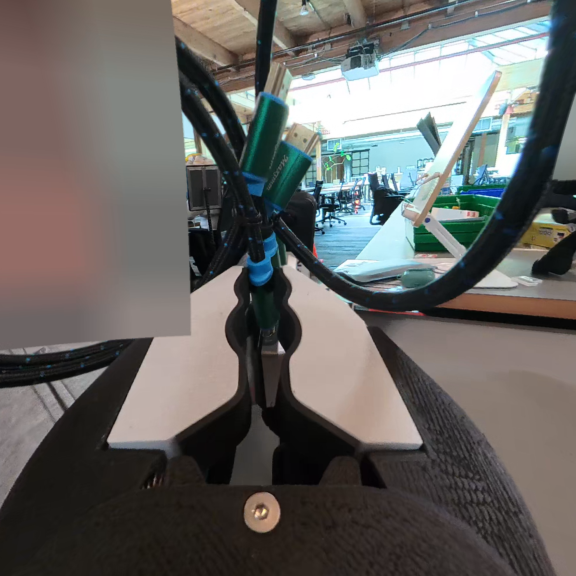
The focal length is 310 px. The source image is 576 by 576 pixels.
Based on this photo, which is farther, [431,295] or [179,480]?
[431,295]

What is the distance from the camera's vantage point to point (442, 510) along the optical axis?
55 millimetres

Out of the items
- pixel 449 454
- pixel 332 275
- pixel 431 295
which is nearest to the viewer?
pixel 449 454

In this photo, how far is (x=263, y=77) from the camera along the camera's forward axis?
122 mm

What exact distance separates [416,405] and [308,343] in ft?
0.100

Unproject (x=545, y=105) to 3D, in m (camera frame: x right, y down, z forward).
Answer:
(0.045, -0.032, 0.059)

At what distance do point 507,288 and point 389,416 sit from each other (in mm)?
633

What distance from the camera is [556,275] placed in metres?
0.653

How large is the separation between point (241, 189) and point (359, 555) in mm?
97

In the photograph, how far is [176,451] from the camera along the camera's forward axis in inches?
2.39

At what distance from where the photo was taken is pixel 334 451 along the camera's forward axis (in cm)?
6.6

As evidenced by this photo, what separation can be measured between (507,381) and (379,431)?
1.425ft

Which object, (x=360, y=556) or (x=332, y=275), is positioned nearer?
(x=360, y=556)

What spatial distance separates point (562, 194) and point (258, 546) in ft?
6.606

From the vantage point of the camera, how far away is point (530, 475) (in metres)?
0.285

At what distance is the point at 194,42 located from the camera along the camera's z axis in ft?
15.845

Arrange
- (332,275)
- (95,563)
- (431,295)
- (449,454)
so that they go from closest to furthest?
(95,563) < (449,454) < (431,295) < (332,275)

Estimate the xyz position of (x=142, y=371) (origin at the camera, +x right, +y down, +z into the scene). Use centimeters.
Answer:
(-3.8, 2.2, 7.7)

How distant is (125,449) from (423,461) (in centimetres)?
5.9

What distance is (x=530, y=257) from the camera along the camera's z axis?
79.2 cm

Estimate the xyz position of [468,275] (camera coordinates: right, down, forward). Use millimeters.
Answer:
(43, -3, 80)

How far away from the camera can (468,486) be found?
0.059m
